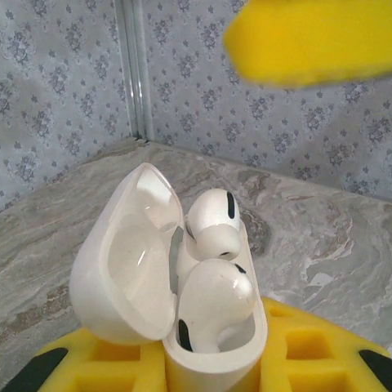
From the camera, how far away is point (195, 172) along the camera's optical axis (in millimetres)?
637

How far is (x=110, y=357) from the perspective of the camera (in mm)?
65

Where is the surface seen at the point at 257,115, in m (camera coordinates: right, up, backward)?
(0.129, 0.170, -0.675)

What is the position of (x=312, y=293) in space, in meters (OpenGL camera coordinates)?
(0.146, -0.122, -0.395)

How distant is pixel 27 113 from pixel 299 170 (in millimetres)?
539

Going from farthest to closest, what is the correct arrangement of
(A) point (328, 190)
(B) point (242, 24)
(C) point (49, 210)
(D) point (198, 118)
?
(D) point (198, 118)
(A) point (328, 190)
(C) point (49, 210)
(B) point (242, 24)

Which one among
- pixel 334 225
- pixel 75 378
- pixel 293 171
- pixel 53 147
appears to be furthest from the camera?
pixel 293 171

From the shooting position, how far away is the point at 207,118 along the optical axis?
738 mm

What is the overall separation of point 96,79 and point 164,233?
0.68 m

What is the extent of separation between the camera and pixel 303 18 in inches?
3.56

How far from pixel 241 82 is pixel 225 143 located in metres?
0.15

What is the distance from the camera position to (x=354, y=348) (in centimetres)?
6.0

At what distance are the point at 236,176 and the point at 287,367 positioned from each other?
1.888 feet

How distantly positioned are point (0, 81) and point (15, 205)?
0.662ft

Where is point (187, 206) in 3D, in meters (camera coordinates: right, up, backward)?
(-0.014, -0.019, -0.546)

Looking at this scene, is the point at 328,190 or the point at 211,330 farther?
the point at 328,190

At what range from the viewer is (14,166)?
569 millimetres

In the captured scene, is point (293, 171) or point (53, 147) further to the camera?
point (293, 171)

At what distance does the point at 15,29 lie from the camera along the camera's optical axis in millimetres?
511

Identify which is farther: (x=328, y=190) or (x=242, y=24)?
(x=328, y=190)

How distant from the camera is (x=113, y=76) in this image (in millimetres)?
721

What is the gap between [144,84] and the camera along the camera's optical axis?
2.517ft
